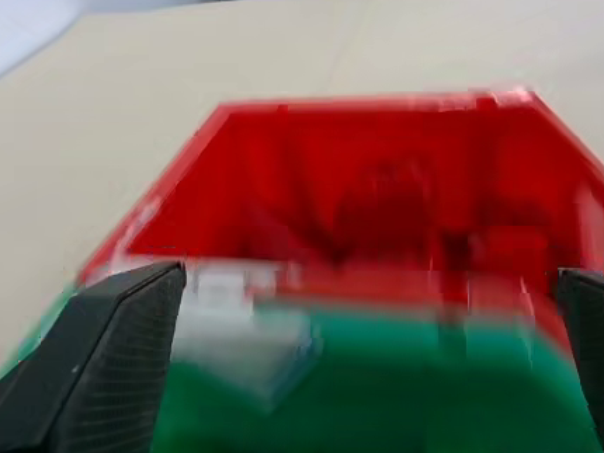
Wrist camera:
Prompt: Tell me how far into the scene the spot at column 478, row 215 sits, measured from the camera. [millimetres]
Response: roughly 236 mm

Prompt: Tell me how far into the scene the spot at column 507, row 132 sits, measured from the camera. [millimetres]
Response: roughly 216 mm

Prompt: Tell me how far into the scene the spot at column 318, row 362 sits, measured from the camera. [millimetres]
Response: roughly 151 mm

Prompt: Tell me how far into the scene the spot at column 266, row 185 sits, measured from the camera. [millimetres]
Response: roughly 265 mm

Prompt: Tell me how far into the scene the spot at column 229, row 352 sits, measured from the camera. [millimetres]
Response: roughly 158 mm

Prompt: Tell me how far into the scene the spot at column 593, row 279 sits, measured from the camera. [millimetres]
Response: roughly 88 mm

